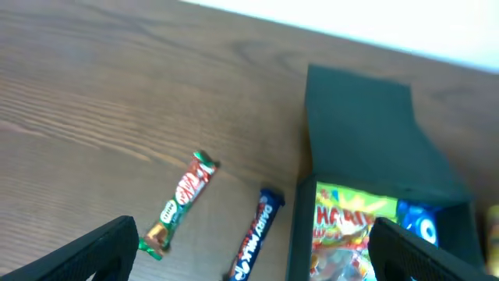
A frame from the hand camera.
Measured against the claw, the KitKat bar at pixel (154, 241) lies left.
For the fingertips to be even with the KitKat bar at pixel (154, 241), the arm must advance 14.7 cm.
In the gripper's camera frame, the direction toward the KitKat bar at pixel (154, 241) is down.
